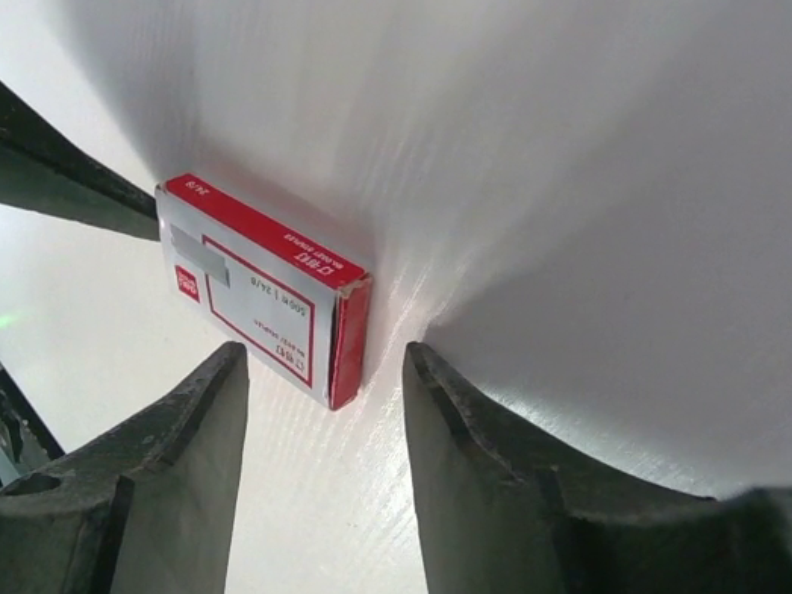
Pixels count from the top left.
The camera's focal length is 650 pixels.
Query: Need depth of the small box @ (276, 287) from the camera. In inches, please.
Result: 6.2 inches
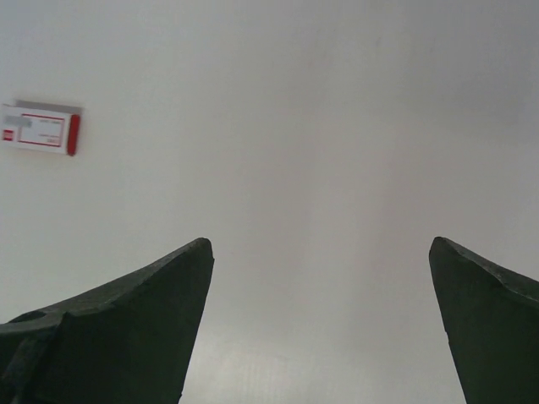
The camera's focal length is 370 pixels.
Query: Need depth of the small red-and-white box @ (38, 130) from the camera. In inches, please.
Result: 13.4 inches
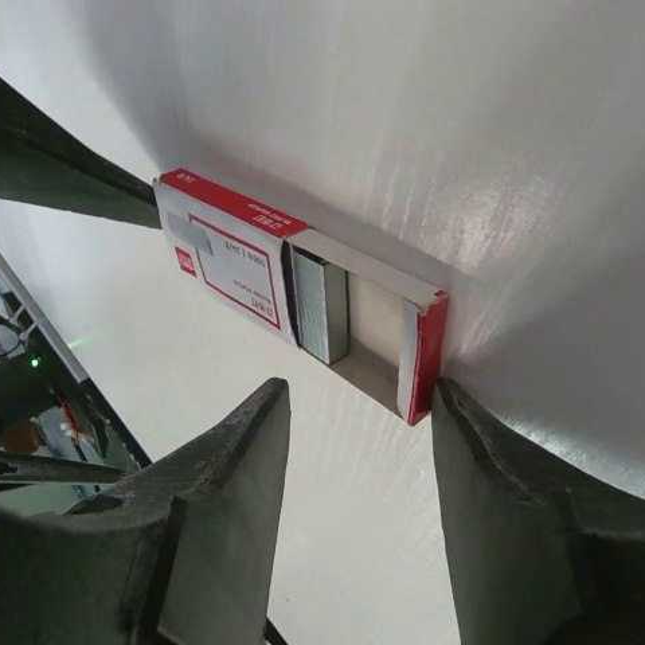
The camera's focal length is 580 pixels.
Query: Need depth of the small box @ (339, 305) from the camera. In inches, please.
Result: 6.1 inches
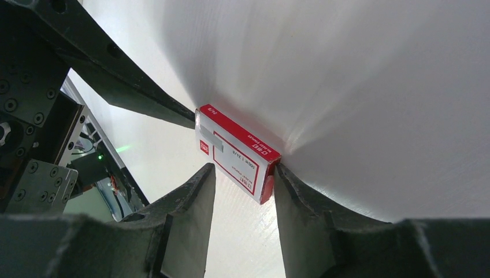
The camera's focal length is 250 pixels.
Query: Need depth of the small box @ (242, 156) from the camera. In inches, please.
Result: 5.9 inches
